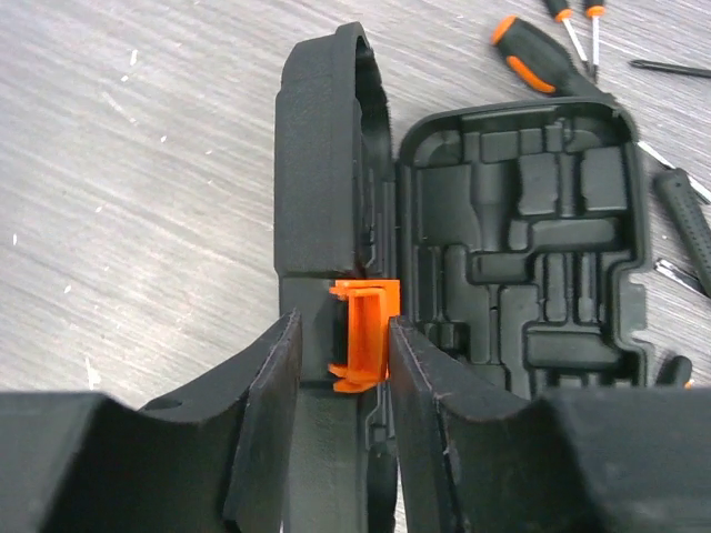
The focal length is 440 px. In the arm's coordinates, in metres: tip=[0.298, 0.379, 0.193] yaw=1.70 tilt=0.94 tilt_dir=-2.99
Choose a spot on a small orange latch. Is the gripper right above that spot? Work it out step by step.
Small orange latch: pixel (364, 305)
Where the gripper would land: (343, 323)
Offset right in the image ≈ 0.008 m
Offset up in the image ≈ 0.006 m
Image right, in the arm's axes = (cos(yaw), sin(yaw)) = (cos(1.70), sin(1.70)) = (-0.129, 0.992)
Image up, in the arm's axes = (-sin(yaw), cos(yaw)) = (-0.992, -0.129)
Move = offset right × image right + offset up × image up = 0.008 × (-0.129, 0.992) + 0.006 × (-0.992, -0.129) = (-0.007, 0.007) m
Target = tip + move = (0.298, 0.379) + (-0.007, 0.007) = (0.291, 0.386) m
Distance to move = √((-0.007)² + 0.007²) = 0.010 m
Lined up (within 0.02 m)? 0.010 < 0.02, so yes
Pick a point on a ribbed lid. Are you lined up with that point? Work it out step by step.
Ribbed lid: pixel (323, 156)
Where the gripper would land: (343, 323)
Offset right in the image ≈ -0.007 m
Offset up in the image ≈ 0.059 m
Image right, in the arm's axes = (cos(yaw), sin(yaw)) = (cos(1.70), sin(1.70)) = (-0.129, 0.992)
Image up, in the arm's axes = (-sin(yaw), cos(yaw)) = (-0.992, -0.129)
Move = offset right × image right + offset up × image up = -0.007 × (-0.129, 0.992) + 0.059 × (-0.992, -0.129) = (-0.058, -0.015) m
Target = tip + move = (0.298, 0.379) + (-0.058, -0.015) = (0.240, 0.364) m
Distance to move = √((-0.058)² + (-0.015)²) = 0.060 m
Lined up (within 0.02 m)? 0.060 ≥ 0.02, so no
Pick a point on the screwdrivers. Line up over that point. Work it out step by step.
Screwdrivers: pixel (522, 61)
Where the gripper would land: (343, 323)
Offset right in the image ≈ 0.117 m
Offset up in the image ≈ 0.173 m
Image right, in the arm's axes = (cos(yaw), sin(yaw)) = (cos(1.70), sin(1.70)) = (-0.129, 0.992)
Image up, in the arm's axes = (-sin(yaw), cos(yaw)) = (-0.992, -0.129)
Move = offset right × image right + offset up × image up = 0.117 × (-0.129, 0.992) + 0.173 × (-0.992, -0.129) = (-0.187, 0.094) m
Target = tip + move = (0.298, 0.379) + (-0.187, 0.094) = (0.111, 0.473) m
Distance to move = √((-0.187)² + 0.094²) = 0.209 m
Lined up before moving (within 0.02 m)? 0.209 ≥ 0.02, so no
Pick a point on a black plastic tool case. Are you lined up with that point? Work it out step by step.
Black plastic tool case: pixel (522, 255)
Where the gripper would land: (343, 323)
Offset right in the image ≈ 0.108 m
Offset up in the image ≈ 0.036 m
Image right, in the arm's axes = (cos(yaw), sin(yaw)) = (cos(1.70), sin(1.70)) = (-0.129, 0.992)
Image up, in the arm's axes = (-sin(yaw), cos(yaw)) = (-0.992, -0.129)
Move = offset right × image right + offset up × image up = 0.108 × (-0.129, 0.992) + 0.036 × (-0.992, -0.129) = (-0.050, 0.102) m
Target = tip + move = (0.298, 0.379) + (-0.050, 0.102) = (0.248, 0.481) m
Distance to move = √((-0.050)² + 0.102²) = 0.114 m
Lined up (within 0.02 m)? 0.114 ≥ 0.02, so no
